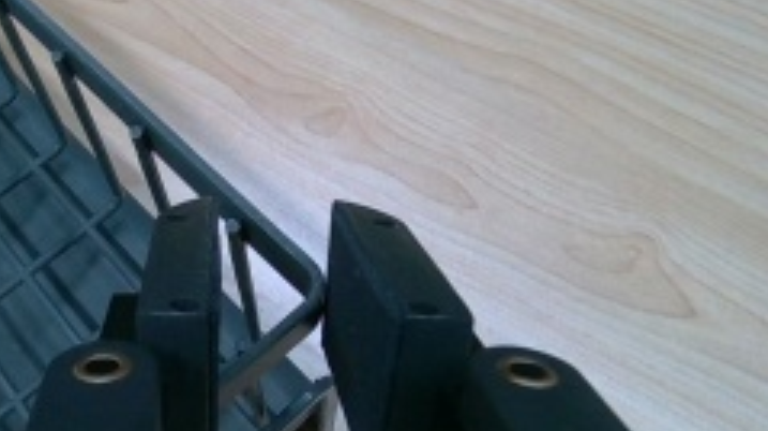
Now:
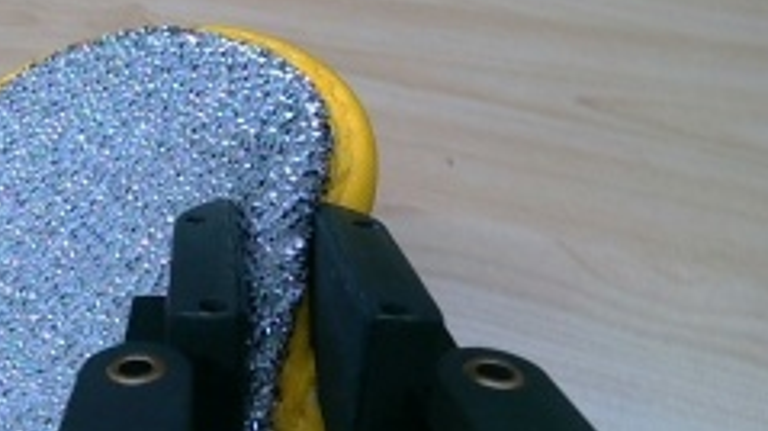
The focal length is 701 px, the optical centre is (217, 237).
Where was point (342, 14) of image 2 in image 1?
out of view
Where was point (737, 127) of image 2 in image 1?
out of view
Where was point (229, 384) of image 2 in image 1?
on the gripper
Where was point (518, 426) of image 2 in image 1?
on the gripper
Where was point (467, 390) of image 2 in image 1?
on the gripper
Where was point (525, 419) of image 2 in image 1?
on the gripper
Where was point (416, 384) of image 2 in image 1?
on the gripper
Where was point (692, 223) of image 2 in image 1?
out of view
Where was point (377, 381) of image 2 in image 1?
on the gripper
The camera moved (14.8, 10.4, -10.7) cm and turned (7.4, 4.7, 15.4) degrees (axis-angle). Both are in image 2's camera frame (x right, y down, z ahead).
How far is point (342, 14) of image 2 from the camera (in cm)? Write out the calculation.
Match in image 1: out of view, so can't triangulate
Depth ≈ 29.5 cm
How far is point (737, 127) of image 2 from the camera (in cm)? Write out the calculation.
Match in image 1: out of view, so can't triangulate
Depth ≈ 22.7 cm
